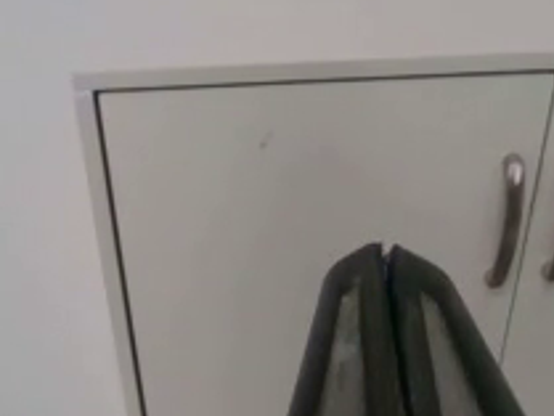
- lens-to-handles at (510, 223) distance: 489 mm
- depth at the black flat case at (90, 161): No black flat case visible
